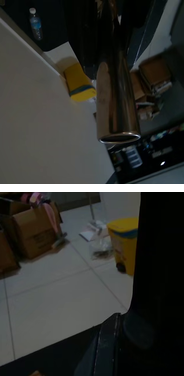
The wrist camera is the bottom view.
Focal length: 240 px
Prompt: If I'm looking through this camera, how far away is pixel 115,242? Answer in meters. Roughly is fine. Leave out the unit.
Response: 1.23

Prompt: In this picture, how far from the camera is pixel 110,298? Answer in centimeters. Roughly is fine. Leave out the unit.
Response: 109

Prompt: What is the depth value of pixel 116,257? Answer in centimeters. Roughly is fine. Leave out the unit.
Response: 127

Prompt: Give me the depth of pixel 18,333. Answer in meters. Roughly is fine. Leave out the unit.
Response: 1.03

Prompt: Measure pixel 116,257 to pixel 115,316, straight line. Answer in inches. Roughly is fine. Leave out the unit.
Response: 48

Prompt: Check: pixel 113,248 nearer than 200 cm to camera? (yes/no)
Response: yes

